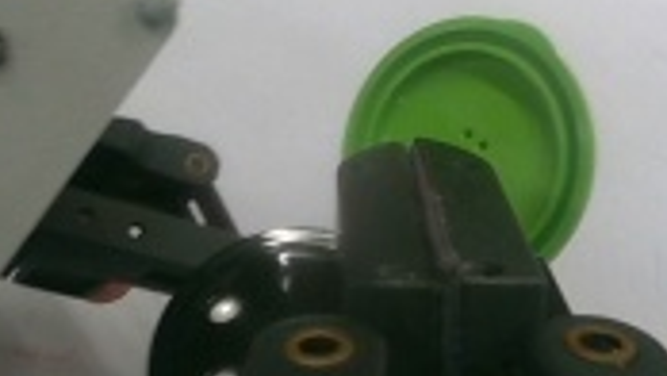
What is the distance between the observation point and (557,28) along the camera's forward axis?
288mm

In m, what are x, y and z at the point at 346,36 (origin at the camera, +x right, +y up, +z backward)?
(0.005, 0.055, -0.302)

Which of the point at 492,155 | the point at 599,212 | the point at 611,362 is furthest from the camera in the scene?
the point at 599,212

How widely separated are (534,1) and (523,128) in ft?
0.688

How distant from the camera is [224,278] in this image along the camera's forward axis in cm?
11.1

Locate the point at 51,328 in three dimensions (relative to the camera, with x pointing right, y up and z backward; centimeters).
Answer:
(-8.4, -4.2, -24.9)

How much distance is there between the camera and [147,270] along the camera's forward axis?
0.162 metres

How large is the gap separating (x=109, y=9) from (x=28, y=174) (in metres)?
0.024

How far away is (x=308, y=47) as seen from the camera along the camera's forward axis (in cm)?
30.2

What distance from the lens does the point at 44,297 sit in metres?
0.256

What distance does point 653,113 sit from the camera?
26.0 cm

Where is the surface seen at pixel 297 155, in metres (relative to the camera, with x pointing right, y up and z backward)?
(-0.012, 0.011, -0.274)

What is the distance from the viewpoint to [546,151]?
9.8 centimetres

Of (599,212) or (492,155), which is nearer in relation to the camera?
(492,155)

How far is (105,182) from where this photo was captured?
0.163 metres

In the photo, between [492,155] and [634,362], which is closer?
[634,362]

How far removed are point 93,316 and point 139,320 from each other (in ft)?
0.048

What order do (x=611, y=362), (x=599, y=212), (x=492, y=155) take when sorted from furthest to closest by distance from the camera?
(x=599, y=212) → (x=492, y=155) → (x=611, y=362)

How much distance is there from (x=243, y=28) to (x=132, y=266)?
0.555ft

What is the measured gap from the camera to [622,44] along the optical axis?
279mm

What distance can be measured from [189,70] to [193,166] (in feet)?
0.467

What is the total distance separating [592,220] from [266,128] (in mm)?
110
